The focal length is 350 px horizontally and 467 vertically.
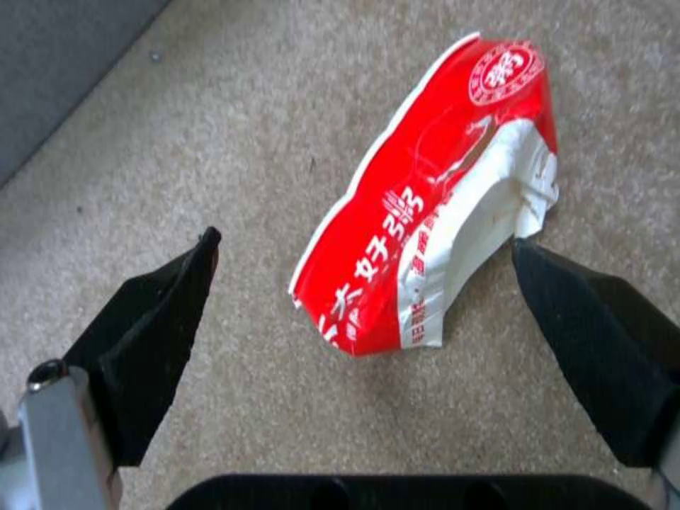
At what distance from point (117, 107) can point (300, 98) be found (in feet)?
0.575

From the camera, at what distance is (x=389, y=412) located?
199 millimetres

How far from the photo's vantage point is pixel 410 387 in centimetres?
19.9

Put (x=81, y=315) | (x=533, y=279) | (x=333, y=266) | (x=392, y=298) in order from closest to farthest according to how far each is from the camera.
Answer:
(x=533, y=279) → (x=392, y=298) → (x=333, y=266) → (x=81, y=315)

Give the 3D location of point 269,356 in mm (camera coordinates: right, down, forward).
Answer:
(-47, 47, 223)

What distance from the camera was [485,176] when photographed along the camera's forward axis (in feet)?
0.447

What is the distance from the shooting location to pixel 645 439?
0.073 meters

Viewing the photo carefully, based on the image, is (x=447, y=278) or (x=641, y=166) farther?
(x=641, y=166)

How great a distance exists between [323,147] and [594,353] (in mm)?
191

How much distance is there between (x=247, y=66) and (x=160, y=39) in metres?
0.099

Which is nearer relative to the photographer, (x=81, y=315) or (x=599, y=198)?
(x=599, y=198)

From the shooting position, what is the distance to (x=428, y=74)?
207 mm

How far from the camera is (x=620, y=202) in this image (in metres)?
0.192

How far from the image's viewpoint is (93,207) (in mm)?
287

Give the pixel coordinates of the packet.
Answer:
[426,205]

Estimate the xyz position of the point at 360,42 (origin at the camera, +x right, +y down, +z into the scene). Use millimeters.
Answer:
(13, -118, 253)

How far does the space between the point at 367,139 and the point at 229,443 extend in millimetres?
172

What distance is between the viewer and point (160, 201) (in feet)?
0.884
